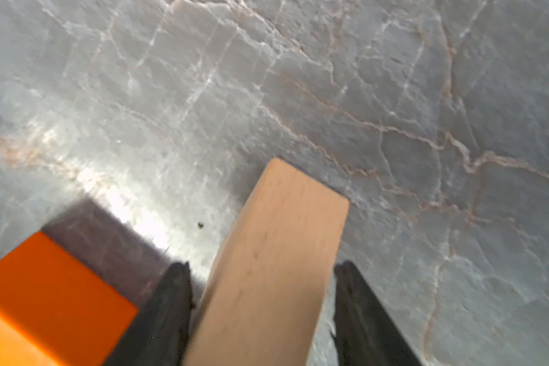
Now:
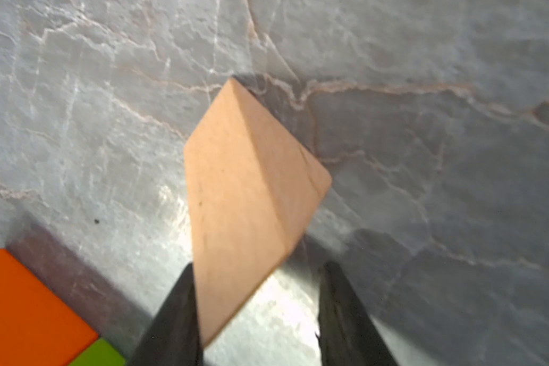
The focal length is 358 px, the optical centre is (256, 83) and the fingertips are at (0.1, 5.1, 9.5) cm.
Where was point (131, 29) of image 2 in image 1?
[307, 40]
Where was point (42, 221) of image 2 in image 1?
[115, 211]
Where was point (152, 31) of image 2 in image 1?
[333, 51]
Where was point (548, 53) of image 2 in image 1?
out of view
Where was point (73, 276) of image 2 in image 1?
[148, 275]
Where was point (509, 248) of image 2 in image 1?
out of view
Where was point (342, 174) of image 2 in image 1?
[490, 233]
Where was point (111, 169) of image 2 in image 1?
[236, 176]
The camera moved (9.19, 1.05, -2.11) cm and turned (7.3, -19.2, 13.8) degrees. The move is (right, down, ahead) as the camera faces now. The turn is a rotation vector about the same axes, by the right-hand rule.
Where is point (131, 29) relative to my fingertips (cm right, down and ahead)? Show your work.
Match in image 1: (307, 40)
Lens distortion: small
Without the rotation = (307, 40) rotated by (-7.3, 19.2, -13.8) degrees = (431, 56)
Disparity in x = 431 − 131 = 300 px
Pixels from centre = 431 − 256 = 175 px
Depth = (focal length × move right − pixels from centre × move ahead) / disparity = (358 × 9.19 − 175 × (-2.11)) / 300 = (3290.02 − (-369.25)) / 300 = 3659.27 / 300 = 12.2 cm
Right of the camera = (x − centre x) × depth / focal length = (131 − 256) × 12.2 / 358 = -4.3 cm
Down from the camera = (y − centre y) × depth / focal length = (29 − 83) × 12.2 / 358 = -1.8 cm
Offset = (right, down, depth) − fingertips = (-4.3, -1.8, 12.2) − (0.1, 5.1, 9.5) = (-4.4, -6.9, 2.7) cm
Between the fingers? no
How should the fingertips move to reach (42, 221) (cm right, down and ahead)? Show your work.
Match in image 1: (115, 211)
Lens distortion: small
Without the rotation = (115, 211) rotated by (-7.3, 19.2, -13.8) degrees = (276, 272)
Disparity in x = 276 − 42 = 234 px
Pixels from centre = 276 − 256 = 20 px
Depth = (focal length × move right − pixels from centre × move ahead) / disparity = (358 × 9.19 − 20 × (-2.11)) / 234 = (3290.02 − (-42.2)) / 234 = 3332.22 / 234 = 14.2 cm
Right of the camera ≈ -8.5 cm
Down from the camera ≈ 5.1 cm
Offset = (right, down, depth) − fingertips = (-8.5, 5.1, 14.2) − (0.1, 5.1, 9.5) = (-8.6, 0.0, 4.7) cm
Between the fingers? no
